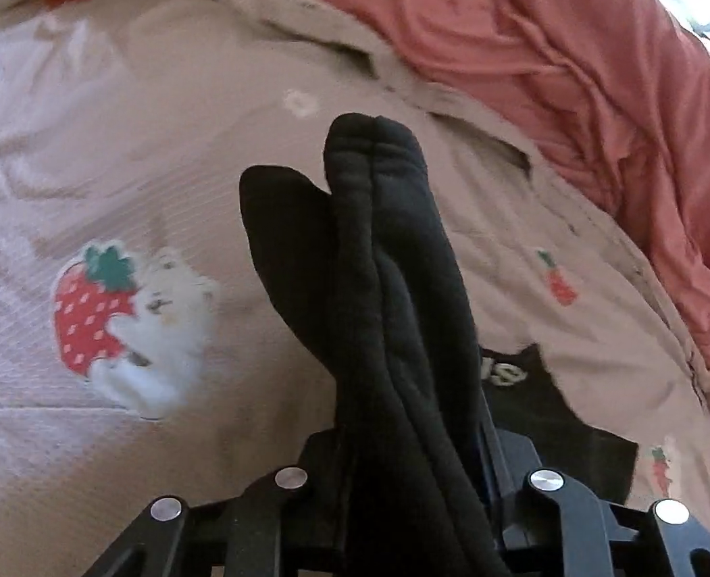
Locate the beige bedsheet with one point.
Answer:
(46, 155)

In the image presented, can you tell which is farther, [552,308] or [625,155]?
[625,155]

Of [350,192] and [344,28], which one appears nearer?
[350,192]

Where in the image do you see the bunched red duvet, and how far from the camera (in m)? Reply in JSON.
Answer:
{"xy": [587, 40], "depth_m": 0.404}

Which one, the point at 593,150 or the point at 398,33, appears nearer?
the point at 398,33

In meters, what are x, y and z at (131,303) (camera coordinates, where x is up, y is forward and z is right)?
(-0.007, 0.196, -0.118)

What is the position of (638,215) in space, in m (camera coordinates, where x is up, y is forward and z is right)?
(0.120, 0.535, 0.438)

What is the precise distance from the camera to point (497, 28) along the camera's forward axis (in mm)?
413

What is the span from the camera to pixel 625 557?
0.183 feet

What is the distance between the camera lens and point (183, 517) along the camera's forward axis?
0.07 meters

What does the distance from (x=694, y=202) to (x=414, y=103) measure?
0.49m

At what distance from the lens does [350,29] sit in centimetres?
36.1

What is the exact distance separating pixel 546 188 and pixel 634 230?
0.712 feet

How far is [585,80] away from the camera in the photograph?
427mm

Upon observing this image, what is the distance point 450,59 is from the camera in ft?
1.35

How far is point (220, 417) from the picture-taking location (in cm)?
19.5

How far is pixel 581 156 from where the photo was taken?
0.52m

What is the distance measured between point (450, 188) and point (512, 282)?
0.10 metres

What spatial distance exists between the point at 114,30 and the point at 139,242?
196 millimetres
